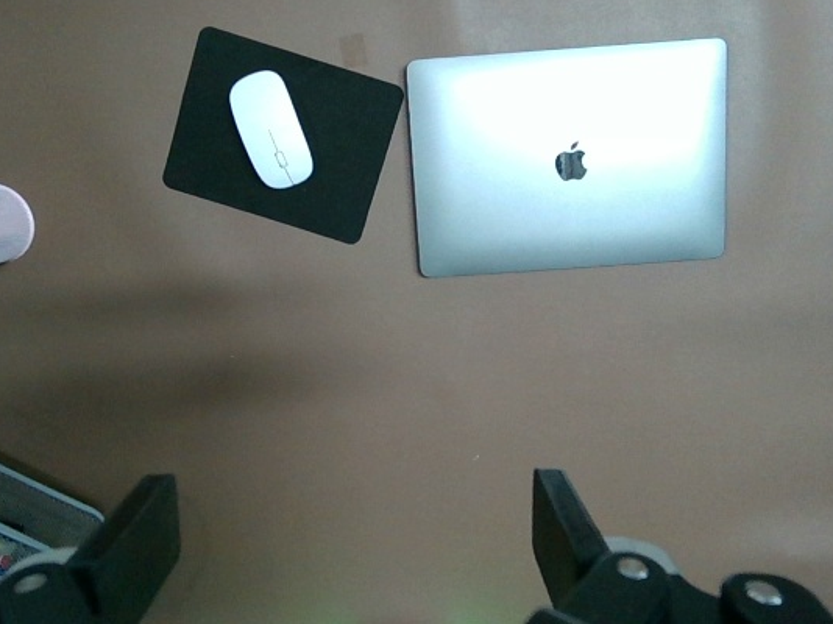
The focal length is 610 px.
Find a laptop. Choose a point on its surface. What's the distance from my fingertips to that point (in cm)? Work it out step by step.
Where the fingertips would meet: at (358, 484), depth ≈ 16.4 cm
Laptop: at (559, 159), depth ≈ 58.6 cm
Ahead = object depth - fingertip depth = 58.6 - 16.4 = 42.2 cm
Right of the fingertips ≈ 16.8 cm
Down from the fingertips ≈ -15.6 cm
Distance = √(ahead² + right² + down²) = √(42.2² + 16.8² + (-15.6)²) = 48.0 cm
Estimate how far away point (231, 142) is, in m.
0.597
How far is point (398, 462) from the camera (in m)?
0.647
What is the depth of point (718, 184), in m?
0.586
